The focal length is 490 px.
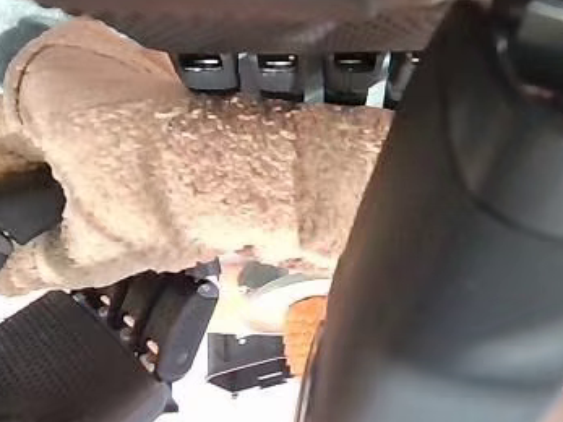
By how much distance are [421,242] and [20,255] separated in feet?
0.506

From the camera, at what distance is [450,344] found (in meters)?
0.070

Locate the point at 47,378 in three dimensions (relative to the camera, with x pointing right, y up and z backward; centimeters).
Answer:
(-10.3, -7.4, -22.6)

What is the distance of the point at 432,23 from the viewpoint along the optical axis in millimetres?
69

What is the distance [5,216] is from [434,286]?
144 millimetres

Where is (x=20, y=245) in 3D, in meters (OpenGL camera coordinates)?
(-0.088, -0.011, -0.171)

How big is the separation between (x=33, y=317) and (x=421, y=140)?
22.5cm

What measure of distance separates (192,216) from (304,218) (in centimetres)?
3.2

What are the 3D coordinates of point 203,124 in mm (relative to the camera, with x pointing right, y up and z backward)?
(-19, 22, -123)

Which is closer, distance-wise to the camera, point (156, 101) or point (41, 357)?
point (156, 101)

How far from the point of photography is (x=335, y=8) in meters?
0.060

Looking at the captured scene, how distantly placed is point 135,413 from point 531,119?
0.223m

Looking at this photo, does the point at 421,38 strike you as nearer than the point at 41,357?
Yes

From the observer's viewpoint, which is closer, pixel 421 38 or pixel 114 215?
pixel 421 38

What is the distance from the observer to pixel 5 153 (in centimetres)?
16.5

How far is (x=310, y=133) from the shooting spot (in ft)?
0.383

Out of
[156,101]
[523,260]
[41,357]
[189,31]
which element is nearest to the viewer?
[523,260]

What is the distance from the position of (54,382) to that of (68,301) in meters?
0.035

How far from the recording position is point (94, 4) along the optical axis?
6.5cm

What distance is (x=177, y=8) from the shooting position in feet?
0.212

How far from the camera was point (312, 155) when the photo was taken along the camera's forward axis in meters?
0.117

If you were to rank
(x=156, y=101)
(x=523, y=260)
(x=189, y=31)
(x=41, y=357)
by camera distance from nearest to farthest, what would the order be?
(x=523, y=260) < (x=189, y=31) < (x=156, y=101) < (x=41, y=357)

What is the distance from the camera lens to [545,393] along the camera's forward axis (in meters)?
0.072
